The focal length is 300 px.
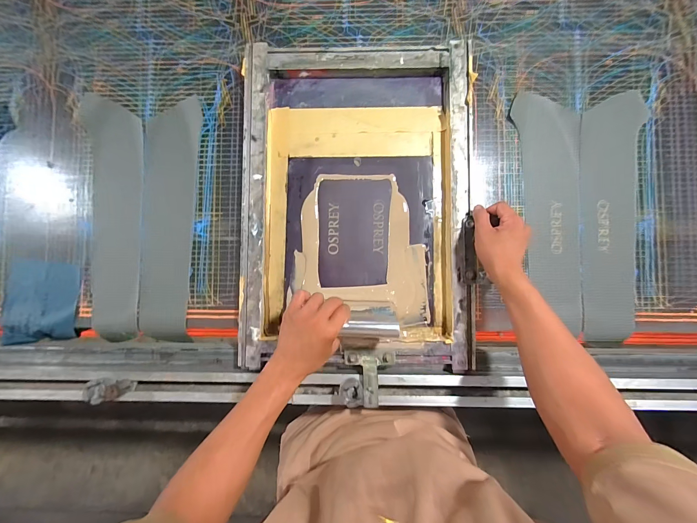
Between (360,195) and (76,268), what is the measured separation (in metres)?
0.545

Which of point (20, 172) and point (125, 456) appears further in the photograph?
point (125, 456)

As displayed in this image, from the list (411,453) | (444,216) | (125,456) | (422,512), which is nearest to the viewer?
(422,512)

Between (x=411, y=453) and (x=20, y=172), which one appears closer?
(x=411, y=453)

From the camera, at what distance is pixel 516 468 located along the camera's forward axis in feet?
4.149

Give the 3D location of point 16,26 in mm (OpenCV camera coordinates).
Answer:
(-642, -455, 585)

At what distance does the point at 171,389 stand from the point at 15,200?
1.517 ft

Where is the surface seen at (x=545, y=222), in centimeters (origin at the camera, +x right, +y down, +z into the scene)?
(35.4, -7.1, 54.3)

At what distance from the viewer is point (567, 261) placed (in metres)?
0.534

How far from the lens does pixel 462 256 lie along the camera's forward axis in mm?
512

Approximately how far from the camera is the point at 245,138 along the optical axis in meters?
0.536

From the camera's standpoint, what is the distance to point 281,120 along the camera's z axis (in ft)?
1.810

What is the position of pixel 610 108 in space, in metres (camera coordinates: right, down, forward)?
(0.463, -0.270, 0.534)

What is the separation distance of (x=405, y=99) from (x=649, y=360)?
0.626 metres

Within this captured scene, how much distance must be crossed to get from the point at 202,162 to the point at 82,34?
1.152ft

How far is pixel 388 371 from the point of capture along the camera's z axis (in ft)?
1.749

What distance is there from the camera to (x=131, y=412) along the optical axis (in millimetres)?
1333

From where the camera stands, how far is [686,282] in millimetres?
531

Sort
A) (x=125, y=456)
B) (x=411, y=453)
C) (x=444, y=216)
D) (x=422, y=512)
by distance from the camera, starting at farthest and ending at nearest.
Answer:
(x=125, y=456), (x=444, y=216), (x=411, y=453), (x=422, y=512)

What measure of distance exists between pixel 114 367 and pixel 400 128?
0.666m

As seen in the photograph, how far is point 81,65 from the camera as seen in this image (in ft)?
1.895

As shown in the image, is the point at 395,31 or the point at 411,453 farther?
the point at 395,31

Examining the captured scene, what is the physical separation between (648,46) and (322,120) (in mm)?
598
